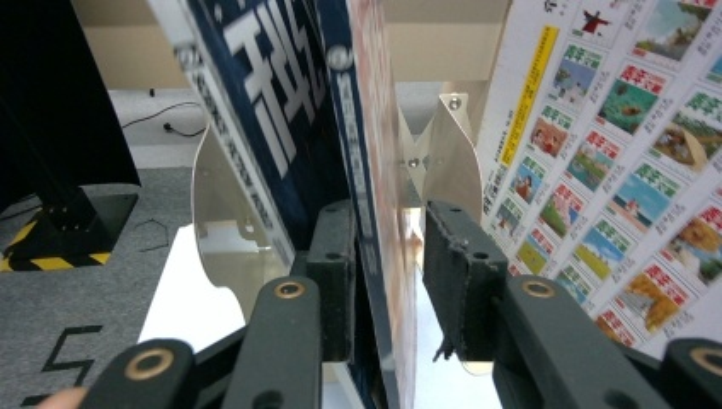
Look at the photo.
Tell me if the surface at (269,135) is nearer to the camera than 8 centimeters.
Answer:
no
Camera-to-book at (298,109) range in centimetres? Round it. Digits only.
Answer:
12
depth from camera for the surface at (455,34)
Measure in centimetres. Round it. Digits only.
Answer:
140
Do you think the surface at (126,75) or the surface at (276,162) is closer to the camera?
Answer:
surface at (276,162)
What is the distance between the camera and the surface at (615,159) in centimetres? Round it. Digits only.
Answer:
19
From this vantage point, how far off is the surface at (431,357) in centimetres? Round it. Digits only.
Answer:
28
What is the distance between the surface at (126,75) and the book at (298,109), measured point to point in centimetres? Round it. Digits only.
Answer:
157
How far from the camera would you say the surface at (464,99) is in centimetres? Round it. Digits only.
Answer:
28
